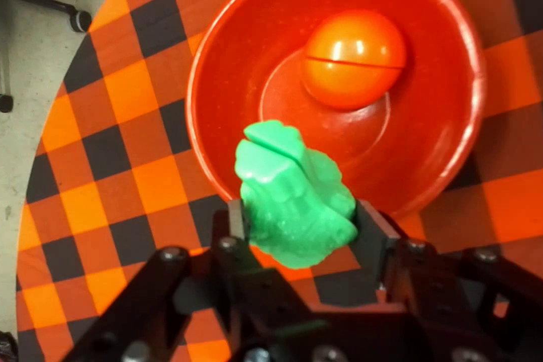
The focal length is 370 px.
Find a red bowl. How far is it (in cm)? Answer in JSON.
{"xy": [220, 101], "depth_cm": 25.1}
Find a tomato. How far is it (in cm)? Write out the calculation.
Location: (354, 60)
Edges: (318, 28), (386, 91)
Span in pixels = sqrt((386 - 318)^2 + (91 - 28)^2) = 93 px
Physical span: about 5.5 cm
Distance = focal length * physical span / span in pixels = 370 * 5.5 / 93 = 21.9 cm
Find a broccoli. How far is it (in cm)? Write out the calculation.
Location: (298, 200)
Edges: (284, 124), (310, 266)
Span in pixels = sqrt((310 - 284)^2 + (266 - 124)^2) = 144 px
Physical span: about 5.9 cm
Distance = focal length * physical span / span in pixels = 370 * 5.9 / 144 = 15.2 cm
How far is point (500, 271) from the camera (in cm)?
11.1
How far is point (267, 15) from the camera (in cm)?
23.6
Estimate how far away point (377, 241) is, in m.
0.14
